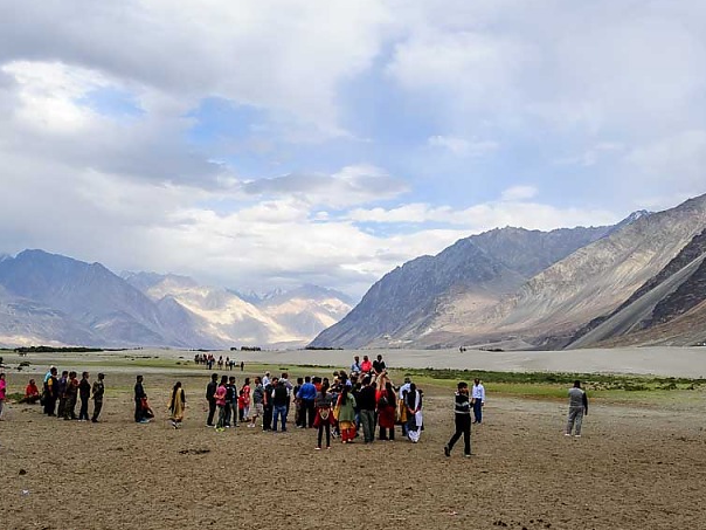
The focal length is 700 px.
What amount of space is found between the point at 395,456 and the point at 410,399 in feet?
10.9

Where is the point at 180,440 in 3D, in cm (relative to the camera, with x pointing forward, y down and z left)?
(2210, 558, 548)

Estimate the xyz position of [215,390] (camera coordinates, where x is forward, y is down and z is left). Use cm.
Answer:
(2566, 462, 507)

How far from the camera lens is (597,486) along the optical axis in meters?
16.1

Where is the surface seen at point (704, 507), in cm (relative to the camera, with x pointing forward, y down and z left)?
(1437, 490, -709)

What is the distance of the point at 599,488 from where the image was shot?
52.1ft

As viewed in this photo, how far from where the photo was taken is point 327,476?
656 inches

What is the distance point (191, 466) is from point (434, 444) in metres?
8.21

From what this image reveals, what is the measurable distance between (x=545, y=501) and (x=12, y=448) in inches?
563

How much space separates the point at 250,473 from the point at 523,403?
89.4 ft

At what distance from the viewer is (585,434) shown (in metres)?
25.4

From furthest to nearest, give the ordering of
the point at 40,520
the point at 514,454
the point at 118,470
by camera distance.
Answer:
1. the point at 514,454
2. the point at 118,470
3. the point at 40,520

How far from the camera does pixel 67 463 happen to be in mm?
17384

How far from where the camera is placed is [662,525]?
42.3ft

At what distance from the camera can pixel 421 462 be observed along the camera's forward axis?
61.4ft

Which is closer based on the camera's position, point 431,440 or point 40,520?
point 40,520

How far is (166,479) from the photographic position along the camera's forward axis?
52.2 ft

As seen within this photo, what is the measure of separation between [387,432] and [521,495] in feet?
30.6

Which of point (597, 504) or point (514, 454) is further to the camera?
point (514, 454)

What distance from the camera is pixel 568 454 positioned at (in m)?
20.6

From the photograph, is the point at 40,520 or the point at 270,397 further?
the point at 270,397

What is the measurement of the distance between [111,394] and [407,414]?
2328 cm

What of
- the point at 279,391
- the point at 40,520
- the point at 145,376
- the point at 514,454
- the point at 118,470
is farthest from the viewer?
the point at 145,376
